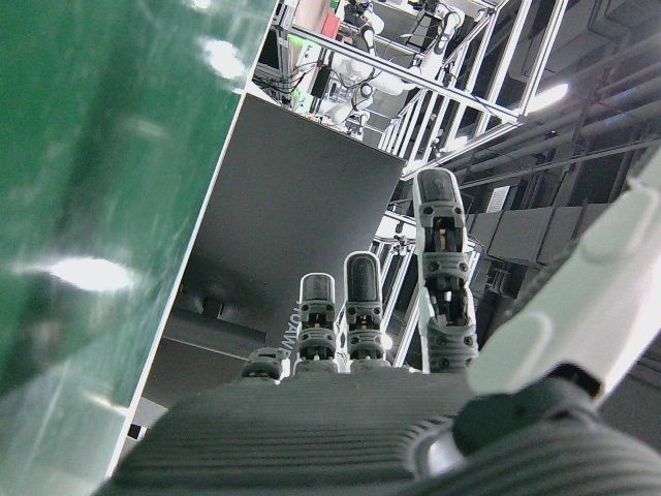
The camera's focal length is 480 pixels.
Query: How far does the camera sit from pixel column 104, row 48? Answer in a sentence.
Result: Pixel column 104, row 48 has a depth from the camera of 9.0 centimeters.
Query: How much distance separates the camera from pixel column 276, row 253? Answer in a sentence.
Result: Looking through the camera, pixel column 276, row 253 is about 58.8 centimeters away.
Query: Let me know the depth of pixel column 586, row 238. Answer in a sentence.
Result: The z-distance from the camera to pixel column 586, row 238 is 9.6 centimeters.
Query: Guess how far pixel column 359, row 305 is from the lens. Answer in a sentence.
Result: The distance from the camera to pixel column 359, row 305 is 25.3 centimeters.
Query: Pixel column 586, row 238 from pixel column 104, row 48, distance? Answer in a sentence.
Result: The segment joining pixel column 586, row 238 and pixel column 104, row 48 has a length of 10.0 centimeters.
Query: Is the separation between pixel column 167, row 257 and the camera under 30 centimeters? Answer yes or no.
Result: Yes
